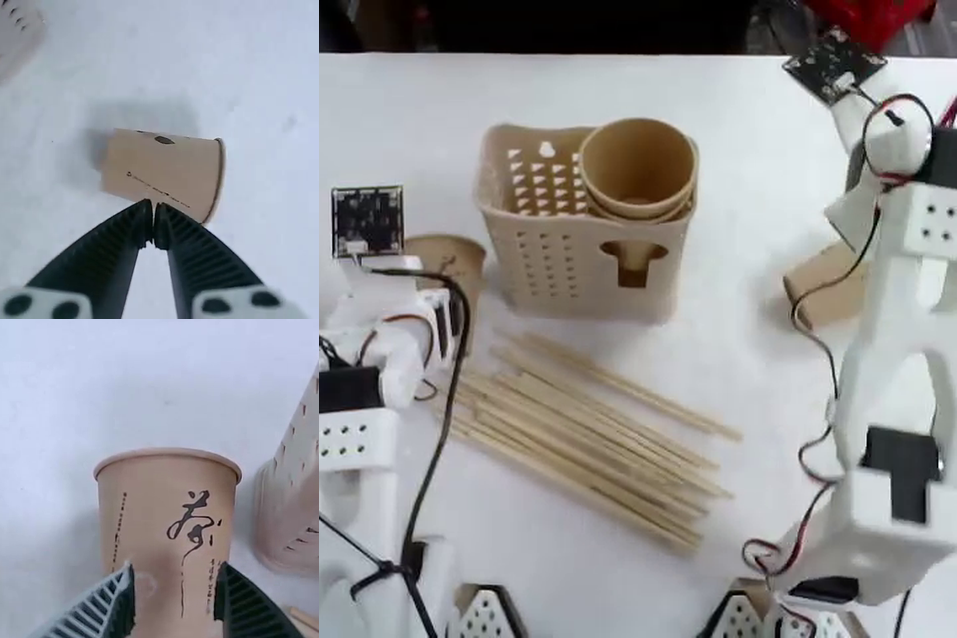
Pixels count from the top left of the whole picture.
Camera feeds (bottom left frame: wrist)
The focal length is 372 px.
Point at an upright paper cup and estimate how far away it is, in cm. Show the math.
Location: (167, 515)
Opposite edges: (102, 554), (229, 554)
Size in pixels = 229 − 102 = 127 px
Physical size ≈ 5.2 cm
Distance = focal length × physical size ÷ size in pixels = 372 × 5.2 ÷ 127 = 15.2 cm
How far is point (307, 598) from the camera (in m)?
0.204
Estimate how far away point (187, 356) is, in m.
0.264
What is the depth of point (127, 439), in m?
0.244
